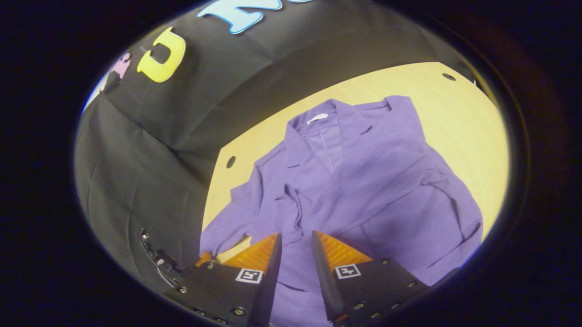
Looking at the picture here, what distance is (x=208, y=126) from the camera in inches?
22.12

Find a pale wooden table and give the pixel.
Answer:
(454, 113)

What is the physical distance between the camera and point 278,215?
263 mm

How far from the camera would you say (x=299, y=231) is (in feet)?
0.718

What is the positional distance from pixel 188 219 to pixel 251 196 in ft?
2.891

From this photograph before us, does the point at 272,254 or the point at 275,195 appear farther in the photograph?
the point at 275,195

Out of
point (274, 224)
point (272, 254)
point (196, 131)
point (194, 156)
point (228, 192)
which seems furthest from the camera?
point (194, 156)

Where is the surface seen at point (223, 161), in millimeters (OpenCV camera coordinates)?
(-296, -26, 587)

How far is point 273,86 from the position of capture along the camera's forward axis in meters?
0.407

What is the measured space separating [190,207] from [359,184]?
1166 mm

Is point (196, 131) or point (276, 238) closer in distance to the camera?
point (276, 238)

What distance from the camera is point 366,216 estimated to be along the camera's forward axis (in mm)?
167

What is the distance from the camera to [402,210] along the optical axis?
0.143 meters

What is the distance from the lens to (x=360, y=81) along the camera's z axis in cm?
34.0

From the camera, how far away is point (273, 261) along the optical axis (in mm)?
87

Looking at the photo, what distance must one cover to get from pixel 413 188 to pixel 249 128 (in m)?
0.591

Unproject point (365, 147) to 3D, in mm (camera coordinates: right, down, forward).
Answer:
(112, -34, 200)

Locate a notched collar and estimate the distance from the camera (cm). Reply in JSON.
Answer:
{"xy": [341, 114], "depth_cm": 28.2}

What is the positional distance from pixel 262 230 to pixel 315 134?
269 millimetres
